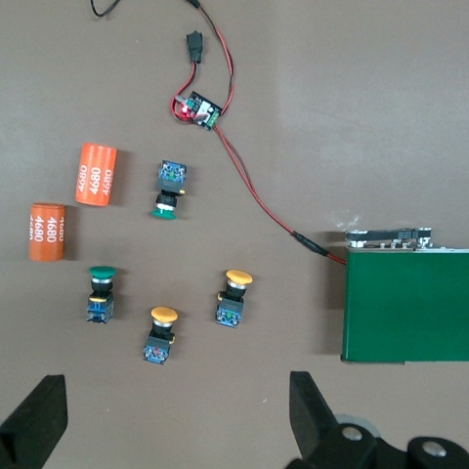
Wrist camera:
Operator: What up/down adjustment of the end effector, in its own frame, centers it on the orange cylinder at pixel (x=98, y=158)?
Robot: 13.9 cm up
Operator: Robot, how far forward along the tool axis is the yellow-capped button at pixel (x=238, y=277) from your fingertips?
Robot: ~37.3 cm
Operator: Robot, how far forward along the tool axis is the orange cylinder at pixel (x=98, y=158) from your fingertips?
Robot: ~35.4 cm
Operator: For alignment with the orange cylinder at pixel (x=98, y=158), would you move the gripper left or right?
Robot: left
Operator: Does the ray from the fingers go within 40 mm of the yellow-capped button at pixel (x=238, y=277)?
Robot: no
